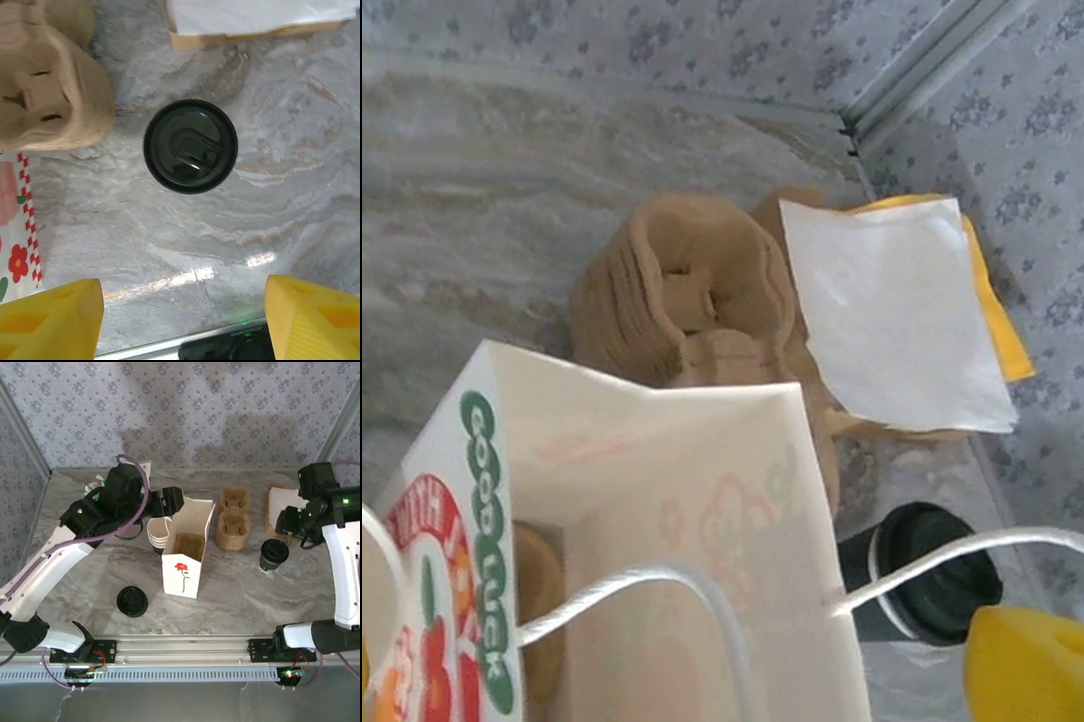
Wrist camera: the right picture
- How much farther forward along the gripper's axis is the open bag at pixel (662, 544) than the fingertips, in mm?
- 188 mm more.
